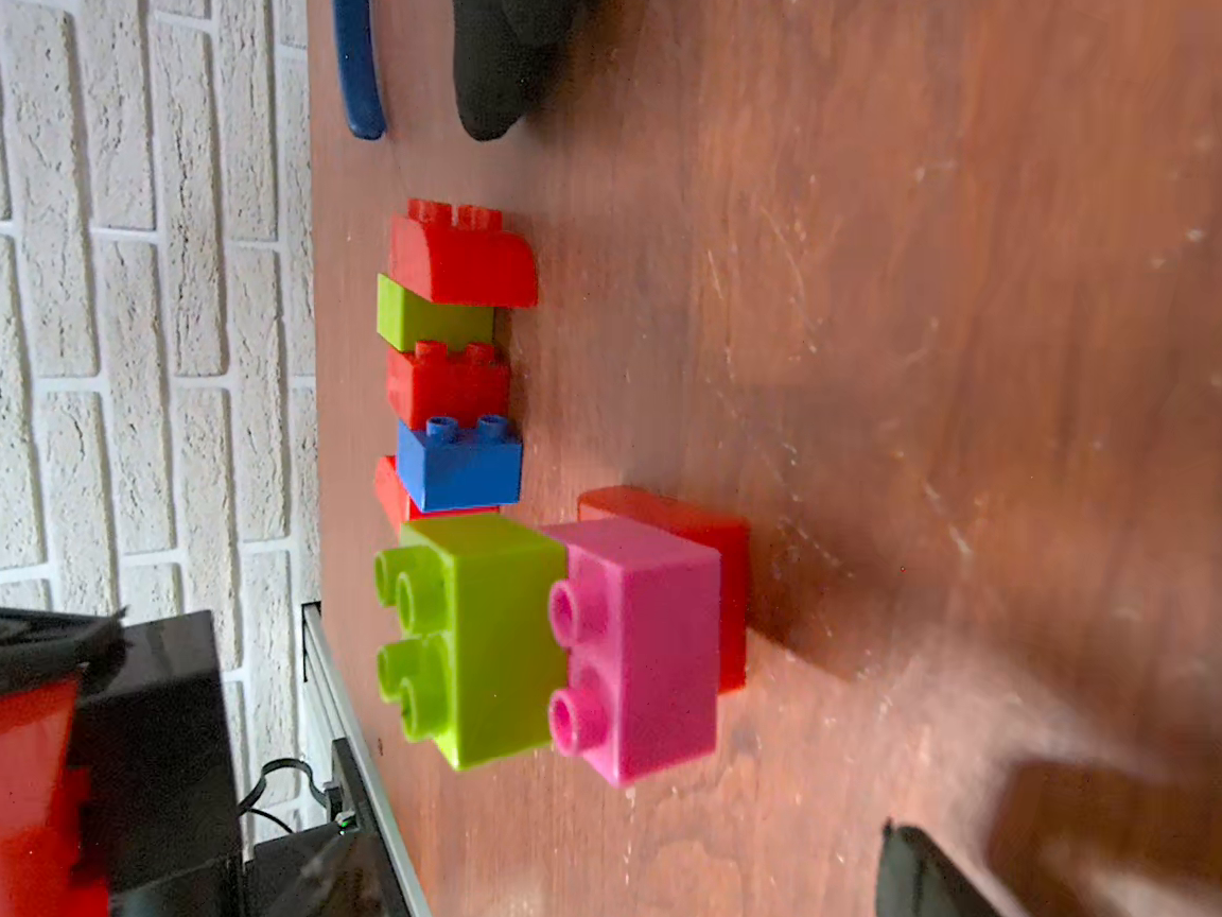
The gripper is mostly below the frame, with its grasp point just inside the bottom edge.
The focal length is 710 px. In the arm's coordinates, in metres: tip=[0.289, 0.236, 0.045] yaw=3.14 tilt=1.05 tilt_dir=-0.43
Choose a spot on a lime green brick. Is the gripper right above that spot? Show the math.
Lime green brick: pixel (476, 634)
Spot straight below the gripper: (836, 791)
Error right in the picture ≈ -0.027 m
Error up in the picture ≈ 0.025 m
Picture right, in the arm's axes = (cos(yaw), sin(yaw)) = (cos(3.14), sin(3.14)) = (-1.000, 0.002)
Picture up, in the arm's axes = (-sin(yaw), cos(yaw)) = (-0.002, -1.000)
Move = error right × picture right + error up × picture up = -0.027 × (-1.000, 0.002) + 0.025 × (-0.002, -1.000) = (0.027, -0.025) m
Goal = tip + move = (0.289, 0.236) + (0.027, -0.025) = (0.316, 0.211) m
Length of the move = √(0.027² + (-0.025)²) = 0.037 m
Lined up (within 0.02 m)? 0.037 ≥ 0.02, so no
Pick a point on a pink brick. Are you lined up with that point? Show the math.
Pink brick: pixel (643, 645)
Spot straight below the gripper: (836, 791)
Error right in the picture ≈ -0.009 m
Error up in the picture ≈ 0.025 m
Picture right, in the arm's axes = (cos(yaw), sin(yaw)) = (cos(3.14), sin(3.14)) = (-1.000, 0.002)
Picture up, in the arm's axes = (-sin(yaw), cos(yaw)) = (-0.002, -1.000)
Move = error right × picture right + error up × picture up = -0.009 × (-1.000, 0.002) + 0.025 × (-0.002, -1.000) = (0.009, -0.025) m
Goal = tip + move = (0.289, 0.236) + (0.009, -0.025) = (0.298, 0.211) m
Length of the move = √(0.009² + (-0.025)²) = 0.027 m
Lined up (within 0.02 m)? 0.027 ≥ 0.02, so no
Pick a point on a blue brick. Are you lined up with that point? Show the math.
Blue brick: pixel (461, 467)
Spot straight below the gripper: (836, 791)
Error right in the picture ≈ -0.132 m
Error up in the picture ≈ 0.039 m
Picture right, in the arm's axes = (cos(yaw), sin(yaw)) = (cos(3.14), sin(3.14)) = (-1.000, 0.002)
Picture up, in the arm's axes = (-sin(yaw), cos(yaw)) = (-0.002, -1.000)
Move = error right × picture right + error up × picture up = -0.132 × (-1.000, 0.002) + 0.039 × (-0.002, -1.000) = (0.132, -0.039) m
Goal = tip + move = (0.289, 0.236) + (0.132, -0.039) = (0.421, 0.197) m
Length of the move = √(0.132² + (-0.039)²) = 0.138 m
Lined up (within 0.02 m)? 0.138 ≥ 0.02, so no
